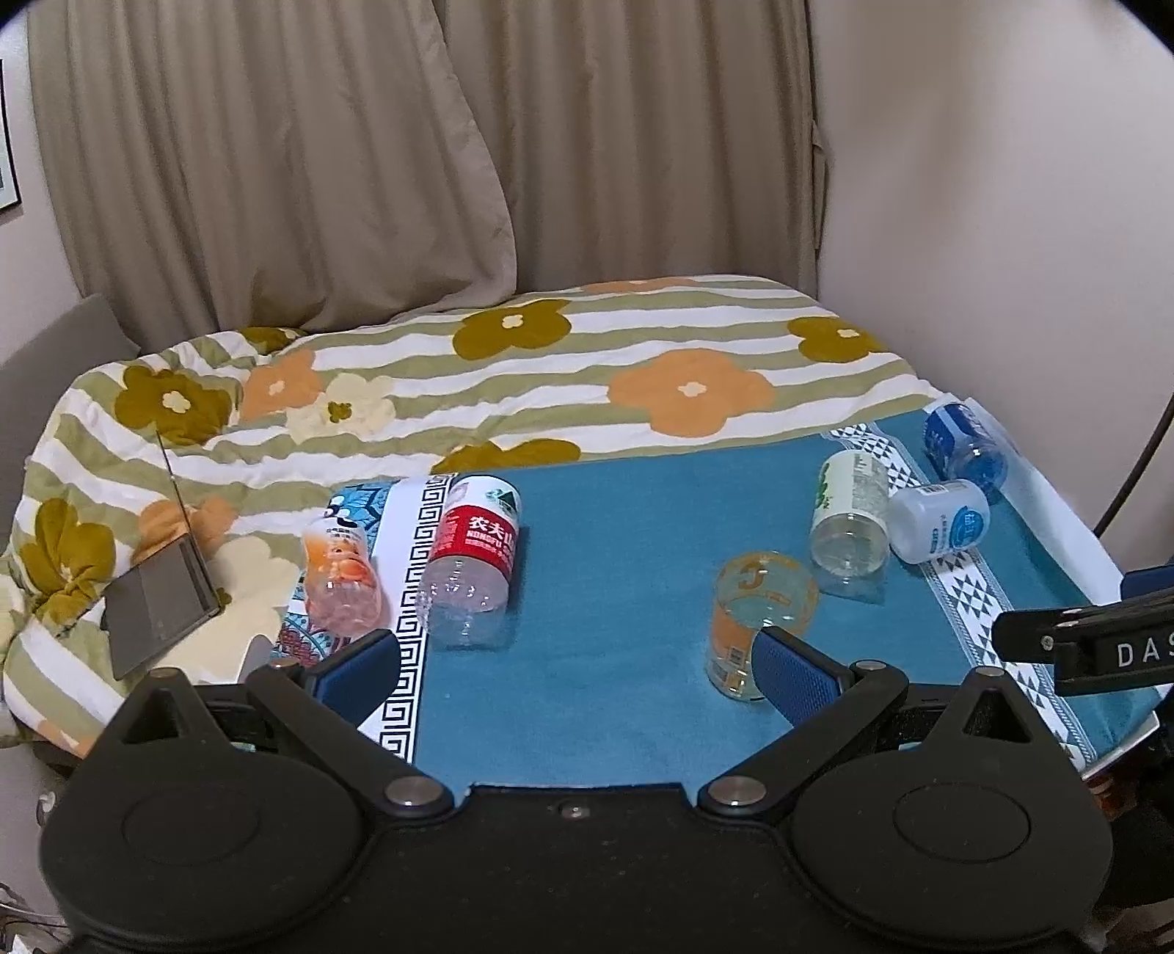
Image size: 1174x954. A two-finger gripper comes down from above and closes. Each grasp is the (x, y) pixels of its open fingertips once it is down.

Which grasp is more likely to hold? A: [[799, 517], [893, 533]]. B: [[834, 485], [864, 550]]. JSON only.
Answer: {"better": "A", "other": "too_narrow"}

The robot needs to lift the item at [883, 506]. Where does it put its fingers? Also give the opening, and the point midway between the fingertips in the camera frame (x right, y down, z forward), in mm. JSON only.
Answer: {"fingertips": [[805, 503], [892, 528]], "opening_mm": 73, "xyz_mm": [209, 6, 386]}

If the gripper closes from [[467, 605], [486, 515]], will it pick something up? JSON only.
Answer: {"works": false, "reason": "too_narrow"}

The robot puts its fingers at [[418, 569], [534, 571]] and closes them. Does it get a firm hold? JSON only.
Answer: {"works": true}

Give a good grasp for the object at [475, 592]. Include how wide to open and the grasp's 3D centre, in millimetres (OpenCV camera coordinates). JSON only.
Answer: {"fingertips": [[420, 559], [537, 555]], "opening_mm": 89, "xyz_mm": [-73, 35, 395]}

